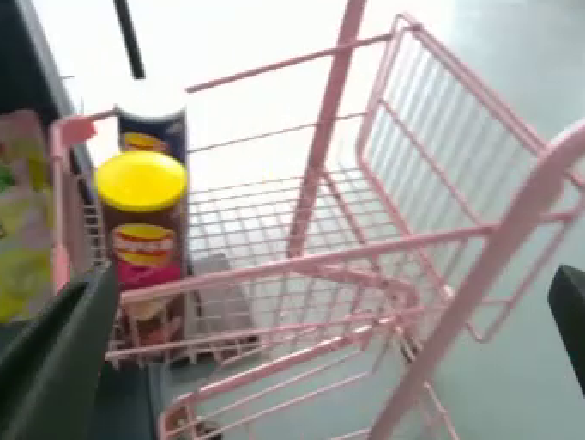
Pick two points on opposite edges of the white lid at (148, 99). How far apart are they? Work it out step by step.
Actual size ~ 5.8 cm
Opposite edges: (120, 94), (184, 107)
Apparent size = sqrt((184 - 120)**2 + (107 - 94)**2) = 65 px
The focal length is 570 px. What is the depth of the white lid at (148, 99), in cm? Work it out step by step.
Distance = focal length * actual size / apparent size = 570 * 5.8 / 65 = 50.9 cm
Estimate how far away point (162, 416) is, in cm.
103.7
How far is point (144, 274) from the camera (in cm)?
46.3
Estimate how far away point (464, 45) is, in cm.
239.6
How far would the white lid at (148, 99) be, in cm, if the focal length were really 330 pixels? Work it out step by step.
Distance = focal length * actual size / apparent size = 330 * 5.8 / 65 = 29.4 cm
